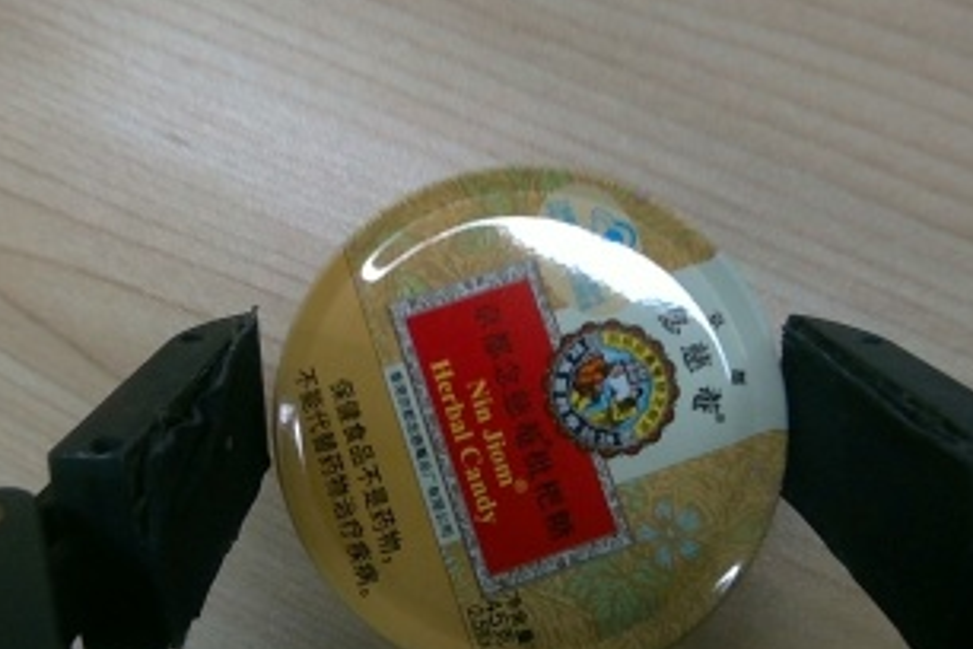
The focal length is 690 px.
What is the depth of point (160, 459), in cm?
6.5
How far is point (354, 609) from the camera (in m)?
0.08
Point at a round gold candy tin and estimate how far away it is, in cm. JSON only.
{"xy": [529, 392], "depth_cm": 7.7}
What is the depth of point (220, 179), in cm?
12.4
